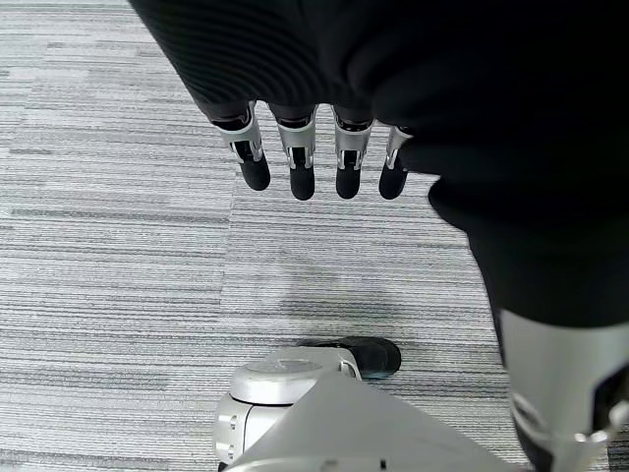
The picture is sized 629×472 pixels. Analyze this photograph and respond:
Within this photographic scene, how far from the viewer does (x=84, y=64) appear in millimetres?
677

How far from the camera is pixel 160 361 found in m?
0.523

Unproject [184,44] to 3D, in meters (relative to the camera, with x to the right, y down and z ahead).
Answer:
(-0.032, -0.049, 0.072)

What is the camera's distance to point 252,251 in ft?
1.880

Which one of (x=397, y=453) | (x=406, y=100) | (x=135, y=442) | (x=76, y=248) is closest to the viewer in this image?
(x=406, y=100)

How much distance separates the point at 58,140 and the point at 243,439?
0.719 meters

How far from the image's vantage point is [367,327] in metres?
0.545

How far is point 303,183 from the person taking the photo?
188mm

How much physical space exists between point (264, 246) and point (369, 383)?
0.303m

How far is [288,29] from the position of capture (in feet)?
0.212

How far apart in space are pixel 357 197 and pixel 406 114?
56.1cm

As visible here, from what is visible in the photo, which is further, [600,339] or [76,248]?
[76,248]

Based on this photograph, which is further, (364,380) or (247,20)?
(364,380)

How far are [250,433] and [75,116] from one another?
2.443ft

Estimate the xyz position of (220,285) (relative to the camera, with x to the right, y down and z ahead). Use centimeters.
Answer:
(-18.2, 5.7, 55.5)

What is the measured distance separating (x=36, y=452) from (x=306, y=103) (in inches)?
27.37

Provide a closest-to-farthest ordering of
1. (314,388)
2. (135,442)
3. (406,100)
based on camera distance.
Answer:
(406,100) → (314,388) → (135,442)

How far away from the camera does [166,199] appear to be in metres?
0.597

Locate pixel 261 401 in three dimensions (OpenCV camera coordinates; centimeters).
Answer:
(-4.4, 11.0, 23.0)

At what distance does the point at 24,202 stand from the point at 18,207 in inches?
0.58

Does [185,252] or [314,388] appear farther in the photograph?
[185,252]

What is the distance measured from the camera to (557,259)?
0.061 m

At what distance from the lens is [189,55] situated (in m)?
0.075
